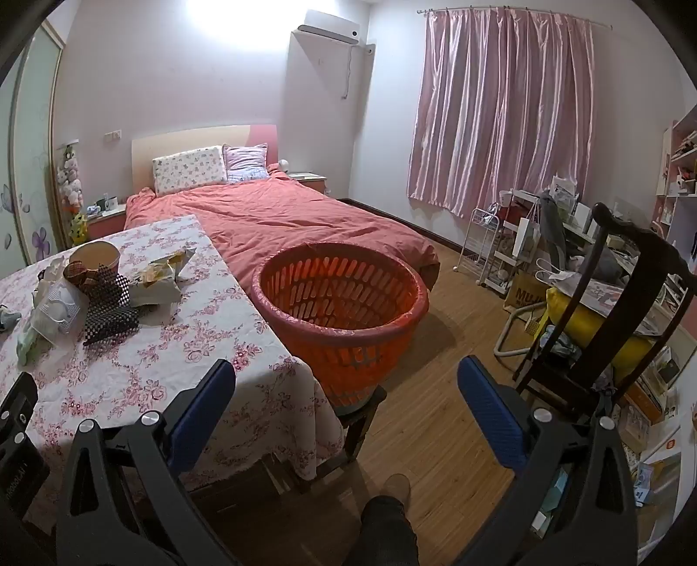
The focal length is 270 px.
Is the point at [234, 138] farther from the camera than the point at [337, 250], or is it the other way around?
the point at [234, 138]
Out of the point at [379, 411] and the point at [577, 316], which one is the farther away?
the point at [379, 411]
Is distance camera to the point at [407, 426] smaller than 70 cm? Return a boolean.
false
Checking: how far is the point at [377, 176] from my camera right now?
293.6 cm
